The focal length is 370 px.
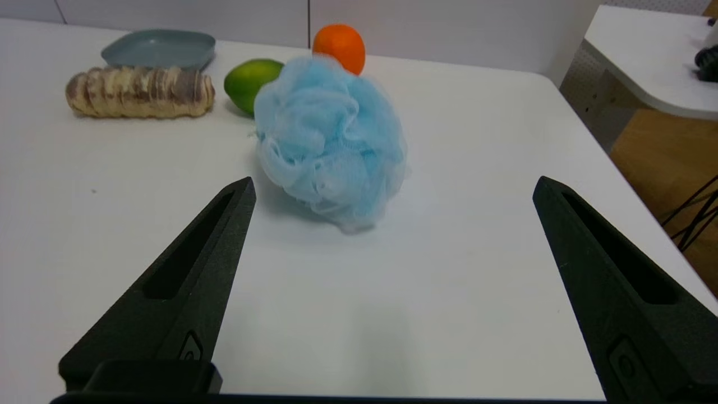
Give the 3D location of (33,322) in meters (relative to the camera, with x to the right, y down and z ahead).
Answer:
(-0.218, 0.079, 0.240)

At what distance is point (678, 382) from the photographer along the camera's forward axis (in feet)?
0.205

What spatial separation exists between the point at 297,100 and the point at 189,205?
0.144 m

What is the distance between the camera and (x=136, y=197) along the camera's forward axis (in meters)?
0.329

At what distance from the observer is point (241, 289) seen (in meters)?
0.271

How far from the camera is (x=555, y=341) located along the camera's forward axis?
10.30 inches

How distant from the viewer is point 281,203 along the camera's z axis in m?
0.339

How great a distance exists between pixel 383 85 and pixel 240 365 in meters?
0.421

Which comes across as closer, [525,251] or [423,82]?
[525,251]

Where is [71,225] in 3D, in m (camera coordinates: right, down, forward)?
(-0.241, 0.017, 0.299)

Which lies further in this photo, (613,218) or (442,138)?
(442,138)

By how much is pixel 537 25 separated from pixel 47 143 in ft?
2.181

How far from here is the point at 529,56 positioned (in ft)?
1.959

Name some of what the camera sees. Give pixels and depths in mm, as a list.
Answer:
- dish (160, 49): 540 mm

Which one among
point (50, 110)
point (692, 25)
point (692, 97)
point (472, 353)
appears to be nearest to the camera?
point (472, 353)

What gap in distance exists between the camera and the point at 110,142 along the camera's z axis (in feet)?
1.257

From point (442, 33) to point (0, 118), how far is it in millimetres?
585

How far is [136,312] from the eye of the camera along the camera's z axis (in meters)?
0.069
